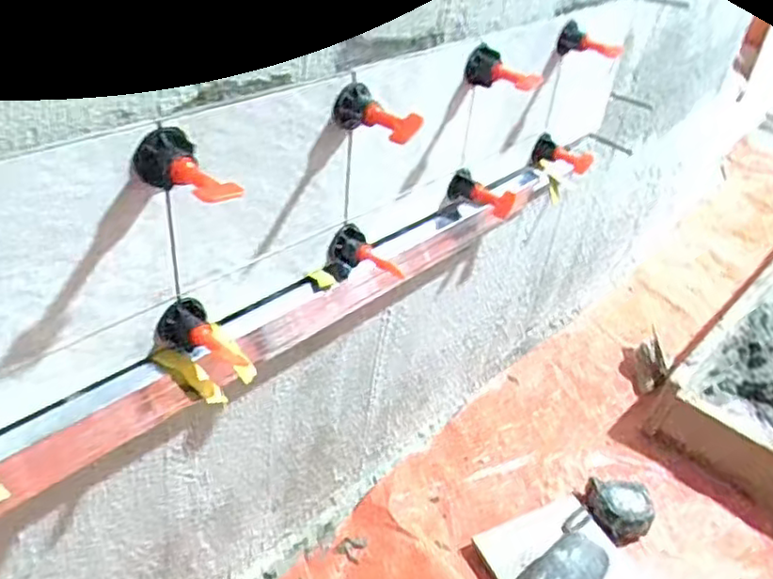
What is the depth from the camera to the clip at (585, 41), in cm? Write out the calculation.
Opposite edges: (564, 25), (620, 55)
Physical span across the view ≈ 6.1 cm
Span in pixels = √((620 − 564)² + (55 − 25)²) = 64 px
Focal length ≈ 680 px
Distance = focal length × physical span ÷ span in pixels = 680 × 6.1 ÷ 64 = 64.8 cm
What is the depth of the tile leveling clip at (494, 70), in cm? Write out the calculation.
Opposite edges: (471, 51), (536, 88)
Physical span across the view ≈ 6.0 cm
Span in pixels = √((536 − 471)² + (88 − 51)²) = 75 px
Distance = focal length × physical span ÷ span in pixels = 680 × 6.0 ÷ 75 = 54.4 cm
